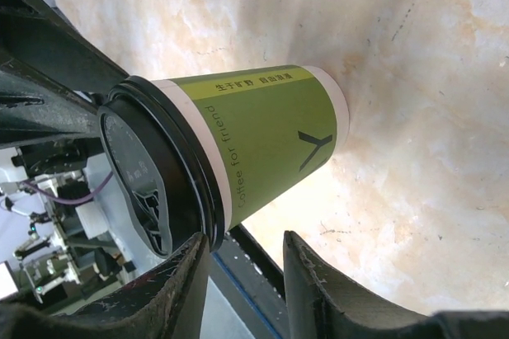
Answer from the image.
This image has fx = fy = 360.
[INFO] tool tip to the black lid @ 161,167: 45 millimetres
